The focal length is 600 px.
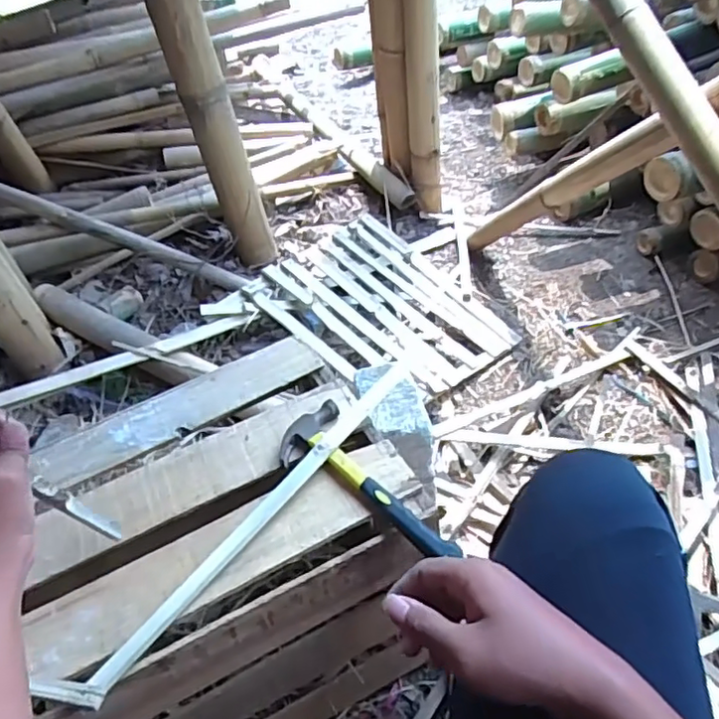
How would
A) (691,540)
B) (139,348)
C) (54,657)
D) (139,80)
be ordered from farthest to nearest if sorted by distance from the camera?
1. (139,80)
2. (139,348)
3. (691,540)
4. (54,657)

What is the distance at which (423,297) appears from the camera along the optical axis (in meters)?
1.354

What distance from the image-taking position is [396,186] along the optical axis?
5.066 feet

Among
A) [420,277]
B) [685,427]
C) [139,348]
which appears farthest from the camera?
[420,277]

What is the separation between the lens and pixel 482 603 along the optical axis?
1.238 ft

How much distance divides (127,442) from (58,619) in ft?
0.748

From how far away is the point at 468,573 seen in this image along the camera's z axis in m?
0.392

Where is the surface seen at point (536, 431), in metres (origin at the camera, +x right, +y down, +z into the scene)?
(0.328, 0.133, 1.122)

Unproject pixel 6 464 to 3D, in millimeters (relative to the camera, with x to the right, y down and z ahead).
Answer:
(-272, 81, 464)

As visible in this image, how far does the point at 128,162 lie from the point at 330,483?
5.307ft

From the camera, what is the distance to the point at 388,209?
61.75 inches

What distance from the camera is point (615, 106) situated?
1.509 m

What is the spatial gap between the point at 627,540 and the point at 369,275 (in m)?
0.995

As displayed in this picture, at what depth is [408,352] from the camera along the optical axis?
1.253 meters

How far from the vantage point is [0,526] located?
446 mm

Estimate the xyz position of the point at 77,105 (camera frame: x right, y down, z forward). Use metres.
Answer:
(-0.773, -0.696, 1.652)

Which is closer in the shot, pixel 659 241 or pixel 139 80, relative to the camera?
pixel 659 241

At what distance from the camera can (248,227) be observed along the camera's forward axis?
1.439 metres

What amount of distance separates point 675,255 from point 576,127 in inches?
17.04

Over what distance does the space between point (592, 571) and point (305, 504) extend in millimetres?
308

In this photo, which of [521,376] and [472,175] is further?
[472,175]

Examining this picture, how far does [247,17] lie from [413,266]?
2.855ft

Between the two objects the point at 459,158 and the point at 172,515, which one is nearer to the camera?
the point at 172,515
